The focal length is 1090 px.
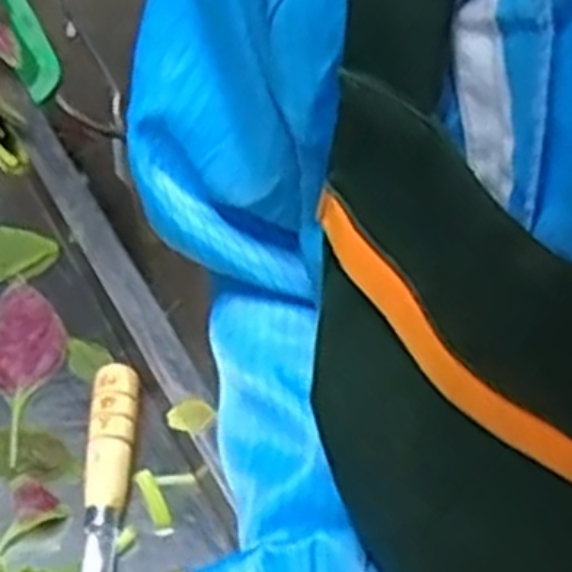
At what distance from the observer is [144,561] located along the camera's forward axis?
1.849ft

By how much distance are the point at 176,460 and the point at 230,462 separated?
0.193m

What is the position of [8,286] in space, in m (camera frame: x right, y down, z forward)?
(-0.174, 0.000, 0.670)

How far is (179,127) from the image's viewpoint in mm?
383

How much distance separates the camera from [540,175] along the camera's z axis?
0.815 feet

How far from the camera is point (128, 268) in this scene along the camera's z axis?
24.75 inches

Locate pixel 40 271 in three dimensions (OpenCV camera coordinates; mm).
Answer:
(-156, -9, 678)

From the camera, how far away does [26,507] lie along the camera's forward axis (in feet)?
1.863

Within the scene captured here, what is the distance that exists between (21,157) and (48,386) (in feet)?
0.607

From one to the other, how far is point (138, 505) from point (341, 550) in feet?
0.746

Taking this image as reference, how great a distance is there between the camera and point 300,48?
301 millimetres

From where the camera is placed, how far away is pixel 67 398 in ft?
2.024

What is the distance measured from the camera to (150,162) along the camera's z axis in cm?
39.0

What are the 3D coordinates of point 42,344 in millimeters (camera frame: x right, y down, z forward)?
(-145, 35, 637)

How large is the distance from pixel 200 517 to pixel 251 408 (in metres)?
0.189

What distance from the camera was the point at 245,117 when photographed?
36.9 cm
